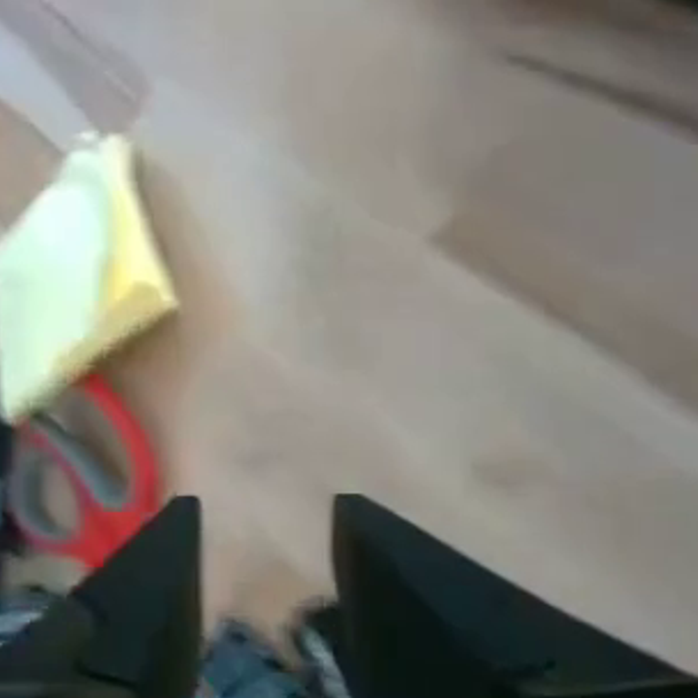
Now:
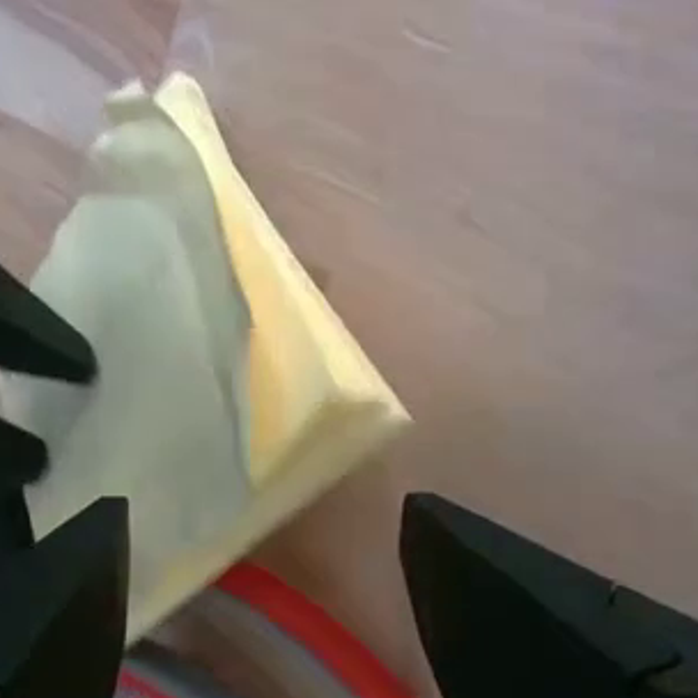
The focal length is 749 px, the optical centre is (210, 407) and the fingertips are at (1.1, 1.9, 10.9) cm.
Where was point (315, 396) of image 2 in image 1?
[132, 281]
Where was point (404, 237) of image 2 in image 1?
[200, 235]
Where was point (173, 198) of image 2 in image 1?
[96, 188]
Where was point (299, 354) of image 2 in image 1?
[131, 263]
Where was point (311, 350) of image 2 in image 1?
[136, 261]
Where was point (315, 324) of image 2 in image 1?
[137, 259]
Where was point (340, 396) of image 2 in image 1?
[143, 282]
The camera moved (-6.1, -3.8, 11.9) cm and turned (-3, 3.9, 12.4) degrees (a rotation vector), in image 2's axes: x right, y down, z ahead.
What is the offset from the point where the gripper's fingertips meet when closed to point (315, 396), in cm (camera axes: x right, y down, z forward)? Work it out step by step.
In image 1: (132, 281)
Lens distortion: small
Corrected for the turn = (132, 281) rotated by (3, -3.9, -12.4) degrees = (49, 265)
Parallax in x = 49 - 315 = -266 px
Pixels from centre = 49 - 210 = -161 px
Depth = (focal length × move right - pixels from centre × move ahead) / parallax = (749 × (-6.1) - (-161) × 11.9) / (-266) = (-4568.9 - (-1915.9)) / (-266) = -2653 / (-266) = 10.0 cm
Right of the camera = (x - centre x) × depth / focal length = (315 - 210) × 10.0 / 749 = 1.4 cm
Down from the camera = (y - centre y) × depth / focal length = (396 - 407) × 10.0 / 749 = -0.1 cm
Offset = (right, down, depth) - fingertips = (1.4, -0.1, 10.0) - (1.1, 1.9, 10.9) = (0.3, -2.0, -0.9) cm
If I closed now, would that point be between the fingertips? no
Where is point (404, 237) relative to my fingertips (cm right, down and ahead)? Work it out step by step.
In image 1: (200, 235)
Lens distortion: small
Corrected for the turn = (200, 235) rotated by (3, -3.9, -12.4) degrees = (107, 204)
Parallax in x = 107 - 404 = -297 px
Pixels from centre = 107 - 210 = -103 px
Depth = (focal length × move right - pixels from centre × move ahead) / parallax = (749 × (-6.1) - (-103) × 11.9) / (-297) = (-4568.9 - (-1225.7)) / (-297) = -3343.2 / (-297) = 11.3 cm
Right of the camera = (x - centre x) × depth / focal length = (404 - 210) × 11.3 / 749 = 2.9 cm
Down from the camera = (y - centre y) × depth / focal length = (237 - 407) × 11.3 / 749 = -2.6 cm
Offset = (right, down, depth) - fingertips = (2.9, -2.6, 11.3) - (1.1, 1.9, 10.9) = (1.8, -4.5, 0.4) cm
If I closed now, would that point be between the fingertips? no
